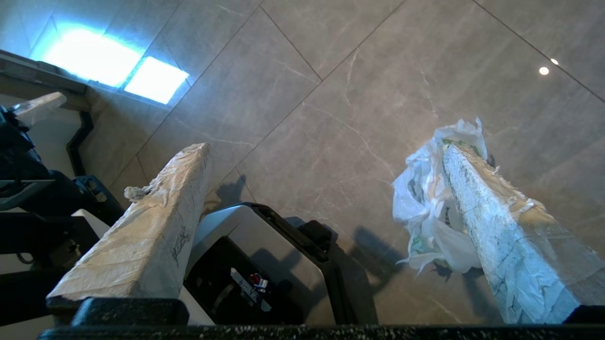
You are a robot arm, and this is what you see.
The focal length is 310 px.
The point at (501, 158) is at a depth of 0.711 meters.
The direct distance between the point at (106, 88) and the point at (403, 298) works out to 1.684 meters.
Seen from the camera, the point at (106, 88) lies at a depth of 1.569 meters.
